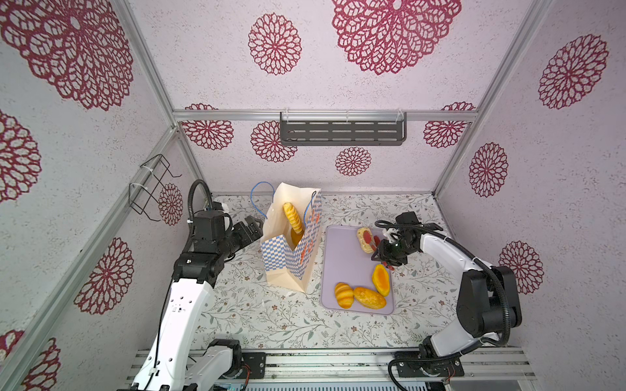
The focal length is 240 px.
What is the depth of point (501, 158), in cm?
87.0
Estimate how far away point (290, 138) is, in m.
1.053
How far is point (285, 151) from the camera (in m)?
1.100
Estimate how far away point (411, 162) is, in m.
1.157
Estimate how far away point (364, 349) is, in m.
0.787
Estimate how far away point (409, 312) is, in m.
0.865
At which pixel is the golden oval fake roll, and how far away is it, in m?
(365, 297), 0.845 m
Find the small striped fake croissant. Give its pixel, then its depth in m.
(345, 294), 0.868 m
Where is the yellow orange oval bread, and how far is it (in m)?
(380, 276), 0.913 m
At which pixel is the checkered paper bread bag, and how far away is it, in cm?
(290, 244), 73.2 cm
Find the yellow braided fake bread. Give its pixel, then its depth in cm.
(292, 215), 94.3 cm
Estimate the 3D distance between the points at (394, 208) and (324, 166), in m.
0.399
